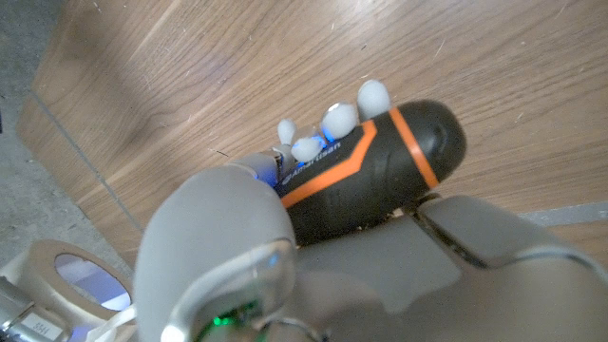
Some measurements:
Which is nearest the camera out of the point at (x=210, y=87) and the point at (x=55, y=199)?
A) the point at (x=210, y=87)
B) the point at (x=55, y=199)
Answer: A
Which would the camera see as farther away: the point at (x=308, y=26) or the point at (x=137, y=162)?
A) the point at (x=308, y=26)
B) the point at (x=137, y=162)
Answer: B
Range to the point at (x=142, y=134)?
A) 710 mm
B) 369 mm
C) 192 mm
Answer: B
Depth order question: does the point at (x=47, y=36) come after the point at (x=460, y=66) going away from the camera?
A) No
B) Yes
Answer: B
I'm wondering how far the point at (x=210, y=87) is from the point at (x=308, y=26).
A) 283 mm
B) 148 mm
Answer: B
